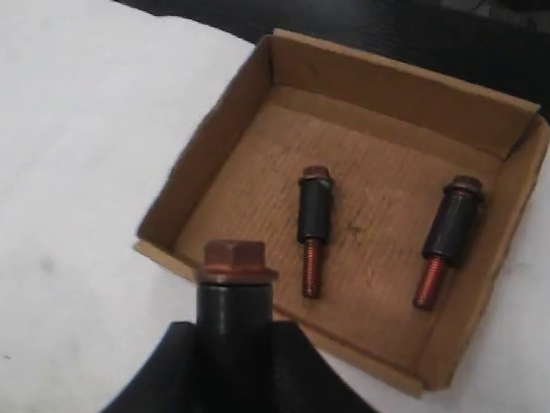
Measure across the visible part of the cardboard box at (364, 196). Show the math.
Physical span ≈ 16.8 cm
Edge pixels: (206, 117), (502, 265)
Span in pixels = √((502 − 206)² + (265 − 117)²) = 331 px
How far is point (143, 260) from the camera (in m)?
0.290
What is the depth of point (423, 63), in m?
0.320
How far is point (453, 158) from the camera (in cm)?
28.4
